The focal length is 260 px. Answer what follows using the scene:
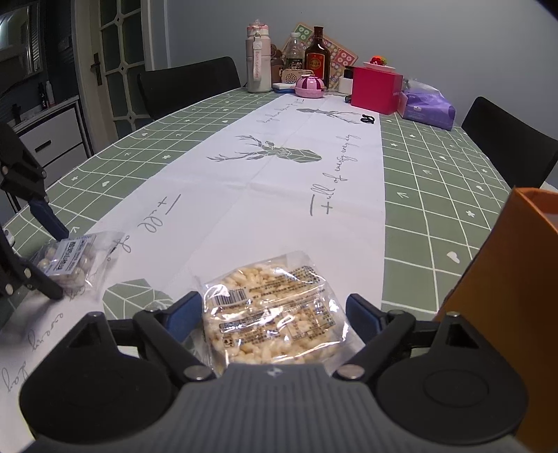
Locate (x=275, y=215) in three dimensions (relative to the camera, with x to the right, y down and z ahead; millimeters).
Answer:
(-1, -19, 256)

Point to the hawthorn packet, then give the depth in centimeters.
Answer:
(65, 263), 16.8 centimeters

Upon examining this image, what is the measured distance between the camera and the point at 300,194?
0.285 m

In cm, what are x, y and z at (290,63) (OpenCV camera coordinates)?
(5.5, -65.1, 84.4)

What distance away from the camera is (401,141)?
1.453 feet

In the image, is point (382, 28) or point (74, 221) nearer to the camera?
point (74, 221)

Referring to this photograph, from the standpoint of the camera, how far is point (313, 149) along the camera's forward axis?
38.4 centimetres

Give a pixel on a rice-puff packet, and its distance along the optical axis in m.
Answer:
(272, 313), 0.130 m

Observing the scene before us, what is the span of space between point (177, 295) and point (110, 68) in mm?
1879

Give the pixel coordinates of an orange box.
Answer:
(506, 279)

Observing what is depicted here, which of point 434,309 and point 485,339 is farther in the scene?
point 434,309

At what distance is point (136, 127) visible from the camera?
146.7 cm

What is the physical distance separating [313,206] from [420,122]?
0.543m

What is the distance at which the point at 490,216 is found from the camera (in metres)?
0.262

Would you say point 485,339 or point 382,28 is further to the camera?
point 382,28

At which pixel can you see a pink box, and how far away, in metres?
(376, 91), 0.587 metres

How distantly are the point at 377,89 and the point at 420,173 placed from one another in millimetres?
386

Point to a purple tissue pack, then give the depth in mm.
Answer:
(427,108), 546 mm

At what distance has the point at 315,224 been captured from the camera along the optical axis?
24.5cm

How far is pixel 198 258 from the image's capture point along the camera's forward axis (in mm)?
210

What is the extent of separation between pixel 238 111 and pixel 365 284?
530 mm

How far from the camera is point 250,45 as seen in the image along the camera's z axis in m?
0.661
